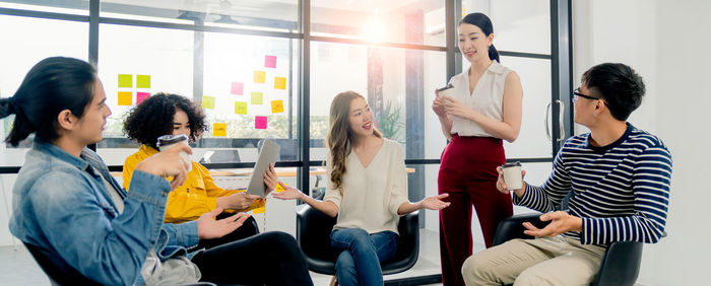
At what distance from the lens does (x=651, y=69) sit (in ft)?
10.1

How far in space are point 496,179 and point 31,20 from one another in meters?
2.44

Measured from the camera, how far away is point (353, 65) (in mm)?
3193

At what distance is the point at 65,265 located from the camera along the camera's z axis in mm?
987

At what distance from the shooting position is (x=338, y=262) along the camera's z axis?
6.58 feet

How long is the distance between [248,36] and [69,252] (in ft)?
6.88

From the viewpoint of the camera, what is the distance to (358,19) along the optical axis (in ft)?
10.5

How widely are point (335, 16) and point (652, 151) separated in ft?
7.00

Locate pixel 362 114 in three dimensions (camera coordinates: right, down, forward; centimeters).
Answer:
(3, -14, 233)

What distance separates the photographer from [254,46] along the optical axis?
287 centimetres

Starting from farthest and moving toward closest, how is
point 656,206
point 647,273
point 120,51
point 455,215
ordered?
point 647,273
point 120,51
point 455,215
point 656,206

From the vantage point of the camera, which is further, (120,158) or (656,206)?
(120,158)

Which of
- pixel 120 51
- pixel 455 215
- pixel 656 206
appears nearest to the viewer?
pixel 656 206

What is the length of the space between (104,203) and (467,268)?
48.1 inches

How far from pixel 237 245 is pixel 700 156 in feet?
9.21

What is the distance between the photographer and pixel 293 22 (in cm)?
297

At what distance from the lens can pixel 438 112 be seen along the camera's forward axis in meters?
2.30

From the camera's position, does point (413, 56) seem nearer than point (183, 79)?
No

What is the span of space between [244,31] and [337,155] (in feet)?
3.54

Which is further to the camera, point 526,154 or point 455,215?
point 526,154

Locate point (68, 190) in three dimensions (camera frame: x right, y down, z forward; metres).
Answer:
(-0.60, 0.10, 0.98)

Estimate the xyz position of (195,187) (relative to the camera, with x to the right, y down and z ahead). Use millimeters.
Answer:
(-705, 195, 2076)

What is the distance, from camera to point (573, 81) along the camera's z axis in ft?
11.8
